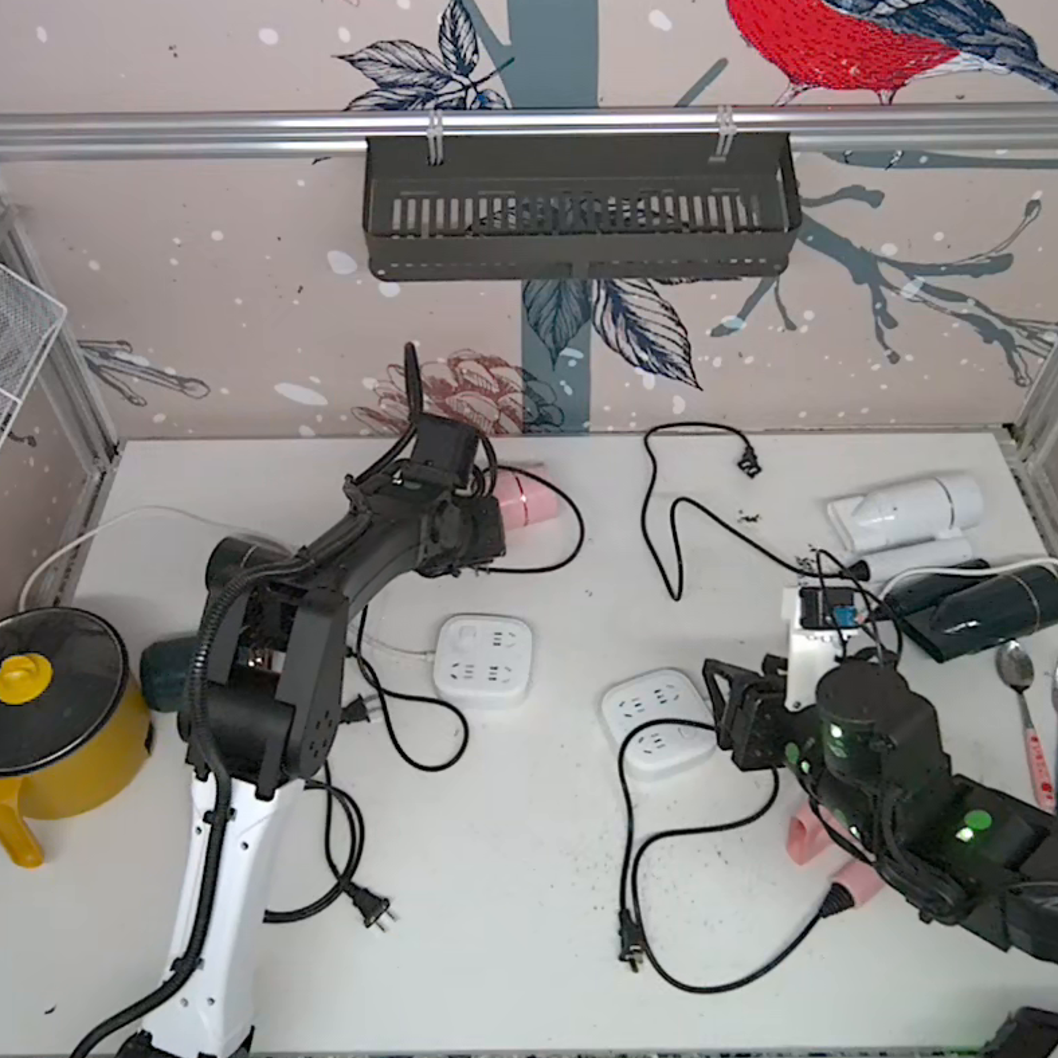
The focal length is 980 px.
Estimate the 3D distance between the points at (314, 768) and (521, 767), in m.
0.326
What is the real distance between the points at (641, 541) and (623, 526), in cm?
2.7
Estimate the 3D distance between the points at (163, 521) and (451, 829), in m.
0.519
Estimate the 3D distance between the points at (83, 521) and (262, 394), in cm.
27.2
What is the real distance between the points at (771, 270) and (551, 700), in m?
0.472
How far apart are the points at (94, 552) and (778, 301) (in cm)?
84.6
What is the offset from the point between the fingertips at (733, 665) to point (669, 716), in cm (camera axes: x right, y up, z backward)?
-3.3, -6.9, -13.0
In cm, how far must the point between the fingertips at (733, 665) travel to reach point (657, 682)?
16.9
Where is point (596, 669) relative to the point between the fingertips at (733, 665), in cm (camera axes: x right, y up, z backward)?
-9.9, -3.1, -18.2
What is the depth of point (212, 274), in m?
1.090
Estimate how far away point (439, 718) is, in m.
0.981
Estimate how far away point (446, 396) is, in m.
1.231
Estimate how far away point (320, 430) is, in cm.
126.7
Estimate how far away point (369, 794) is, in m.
0.935
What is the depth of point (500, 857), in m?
0.892
